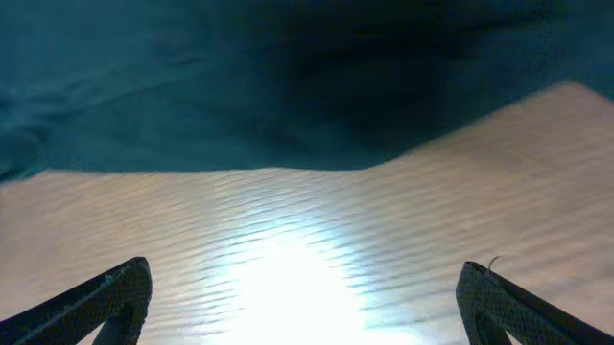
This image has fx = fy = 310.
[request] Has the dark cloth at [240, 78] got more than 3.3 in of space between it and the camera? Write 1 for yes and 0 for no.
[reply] 1
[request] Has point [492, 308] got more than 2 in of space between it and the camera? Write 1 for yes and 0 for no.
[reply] 1
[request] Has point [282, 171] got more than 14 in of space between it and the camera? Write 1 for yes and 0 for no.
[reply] 0
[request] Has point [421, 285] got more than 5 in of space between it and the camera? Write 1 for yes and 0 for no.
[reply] 1
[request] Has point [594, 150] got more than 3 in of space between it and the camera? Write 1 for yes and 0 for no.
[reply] 1
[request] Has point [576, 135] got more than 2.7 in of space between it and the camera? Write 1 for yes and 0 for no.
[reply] 1
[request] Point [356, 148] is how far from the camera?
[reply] Point [356, 148] sits about 7.1 in away.
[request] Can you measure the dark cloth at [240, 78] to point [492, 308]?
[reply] That's roughly 6.5 in.
